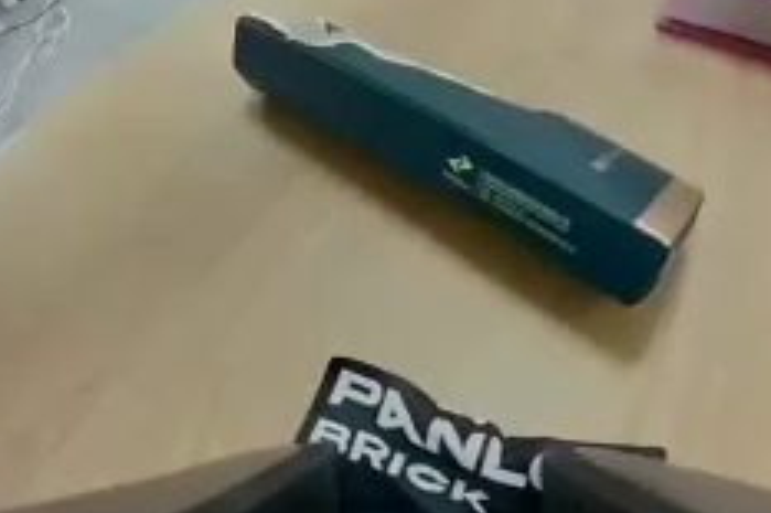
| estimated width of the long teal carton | 0.033 meters |
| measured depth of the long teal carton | 0.134 meters |
